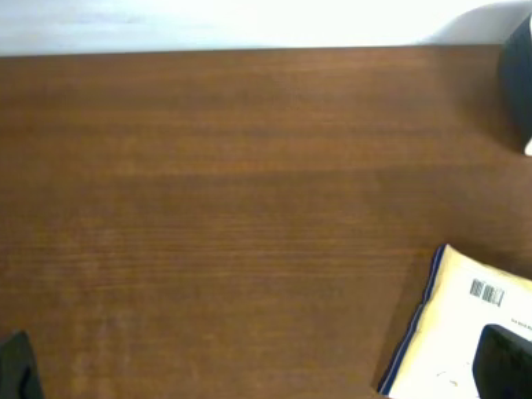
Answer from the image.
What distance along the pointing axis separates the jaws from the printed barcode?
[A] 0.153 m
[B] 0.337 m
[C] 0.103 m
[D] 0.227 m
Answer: [D] 0.227 m
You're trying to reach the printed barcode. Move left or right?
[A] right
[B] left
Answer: [A] right
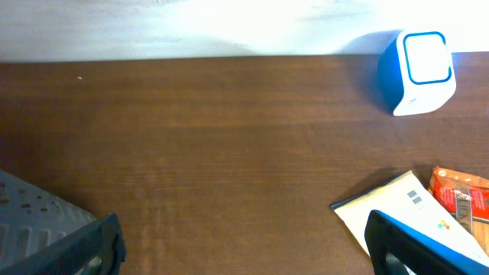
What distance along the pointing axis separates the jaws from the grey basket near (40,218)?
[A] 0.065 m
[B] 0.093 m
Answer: [B] 0.093 m
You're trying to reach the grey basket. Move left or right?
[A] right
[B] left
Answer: [B] left
